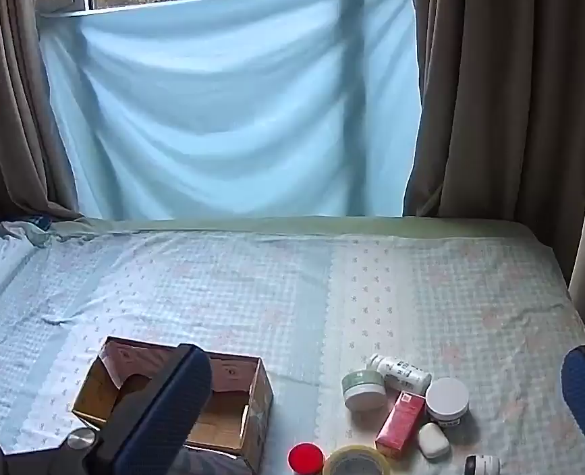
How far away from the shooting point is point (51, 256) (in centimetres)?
112.0

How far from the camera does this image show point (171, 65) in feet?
3.758

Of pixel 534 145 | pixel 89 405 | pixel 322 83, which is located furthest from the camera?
pixel 322 83

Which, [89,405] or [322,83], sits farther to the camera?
[322,83]

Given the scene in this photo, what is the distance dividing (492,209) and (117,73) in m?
1.216

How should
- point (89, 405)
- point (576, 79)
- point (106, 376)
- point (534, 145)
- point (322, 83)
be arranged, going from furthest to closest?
point (322, 83) → point (534, 145) → point (576, 79) → point (106, 376) → point (89, 405)

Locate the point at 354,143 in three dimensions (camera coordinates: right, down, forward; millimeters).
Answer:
(176, -275, 1180)

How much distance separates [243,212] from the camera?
4.528 ft

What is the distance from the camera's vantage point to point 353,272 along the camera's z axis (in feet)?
2.940

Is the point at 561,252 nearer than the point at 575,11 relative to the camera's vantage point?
No

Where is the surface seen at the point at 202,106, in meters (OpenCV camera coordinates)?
(-0.288, -0.392, 1.203)

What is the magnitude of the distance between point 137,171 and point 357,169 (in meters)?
0.768

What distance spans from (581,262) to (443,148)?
50.0 cm

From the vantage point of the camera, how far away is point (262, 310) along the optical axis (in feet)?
2.773

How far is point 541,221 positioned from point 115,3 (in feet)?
4.801

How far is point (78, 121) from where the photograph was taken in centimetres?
132.5

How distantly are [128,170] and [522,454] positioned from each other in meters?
1.408

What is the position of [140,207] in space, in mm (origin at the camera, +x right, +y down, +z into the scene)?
(-574, -107, 1471)

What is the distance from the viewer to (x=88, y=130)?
1.337m

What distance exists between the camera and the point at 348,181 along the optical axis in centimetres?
125.7

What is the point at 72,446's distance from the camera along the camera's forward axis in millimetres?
76

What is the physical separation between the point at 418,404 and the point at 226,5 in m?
1.074

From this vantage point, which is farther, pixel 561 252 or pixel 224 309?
pixel 561 252
